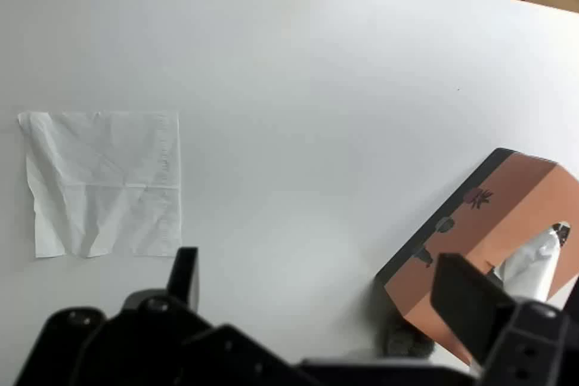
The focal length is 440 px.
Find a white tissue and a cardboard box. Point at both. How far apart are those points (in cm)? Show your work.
White tissue: at (102, 154), depth ≈ 60.4 cm
Cardboard box: at (518, 195), depth ≈ 48.3 cm
Gap across the image ≈ 49.9 cm
Depth gap = 60.4 − 48.3 = 12.1 cm
Distance = √(gap across the image² + depth gap²) = √(49.9² + 12.1²) = 51.3 cm
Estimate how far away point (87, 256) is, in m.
0.648
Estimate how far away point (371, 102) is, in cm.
57.3
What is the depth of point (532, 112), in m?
0.569
